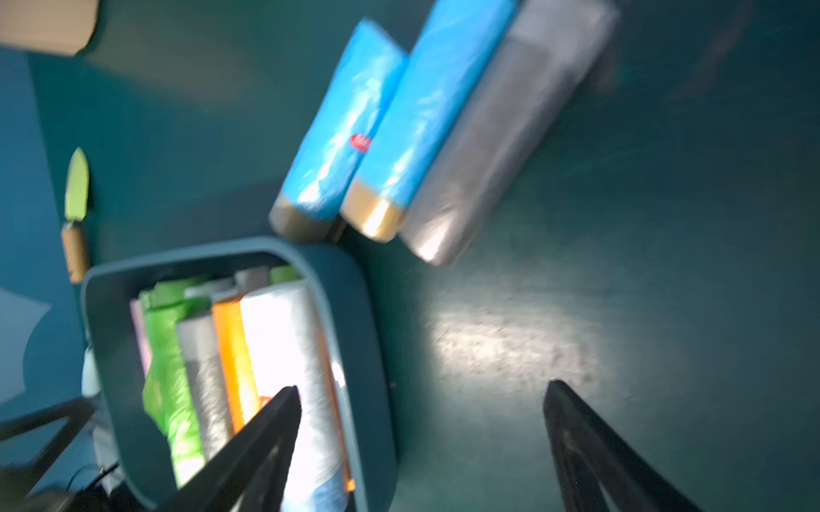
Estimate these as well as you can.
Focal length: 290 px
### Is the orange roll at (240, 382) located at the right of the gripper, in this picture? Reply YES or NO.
NO

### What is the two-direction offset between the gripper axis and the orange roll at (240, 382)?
left by 124 mm, down by 84 mm

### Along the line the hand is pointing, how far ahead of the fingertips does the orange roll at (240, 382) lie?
78 mm

